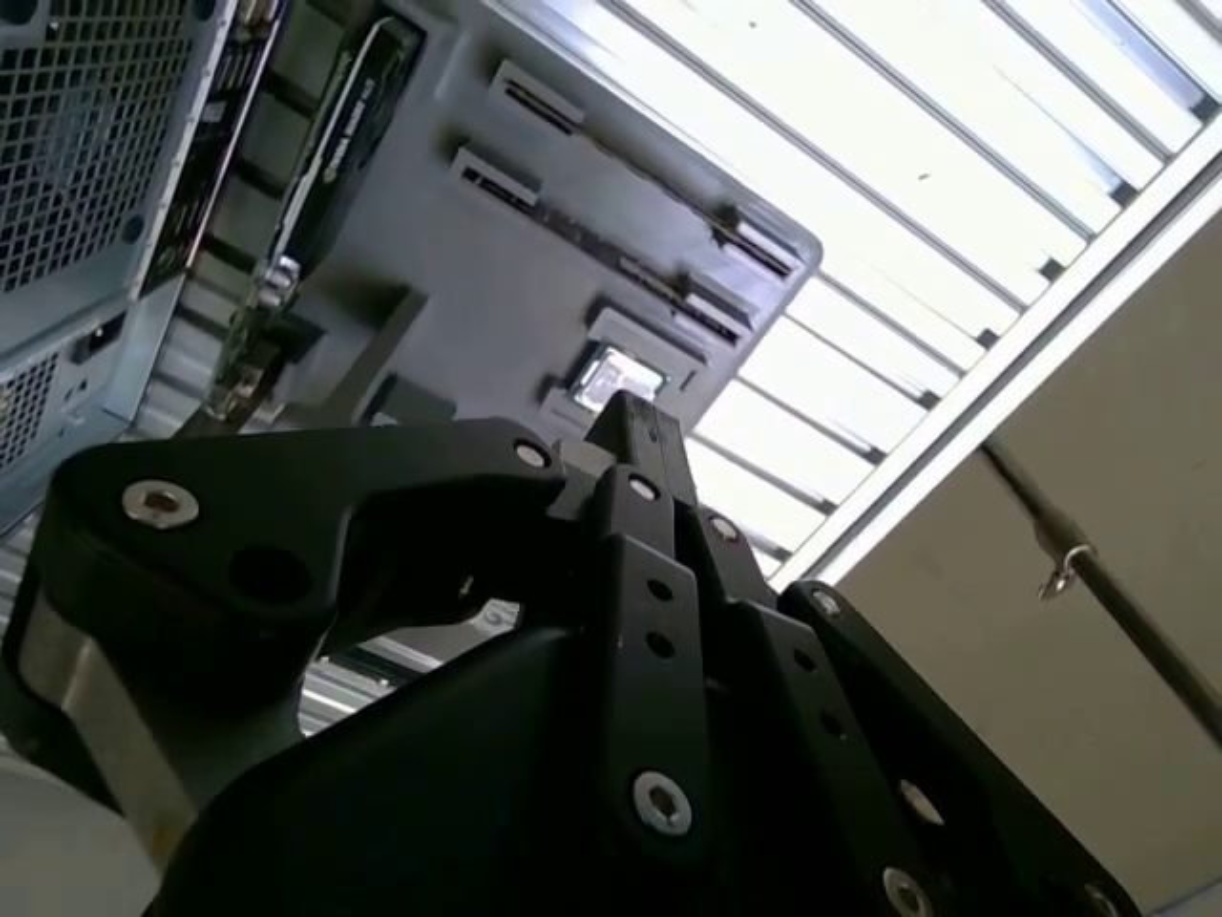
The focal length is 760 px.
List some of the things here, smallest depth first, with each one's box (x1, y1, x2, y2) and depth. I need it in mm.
metal computer case: [0, 0, 242, 531]; 209 mm
black rod: [981, 443, 1222, 751]; 552 mm

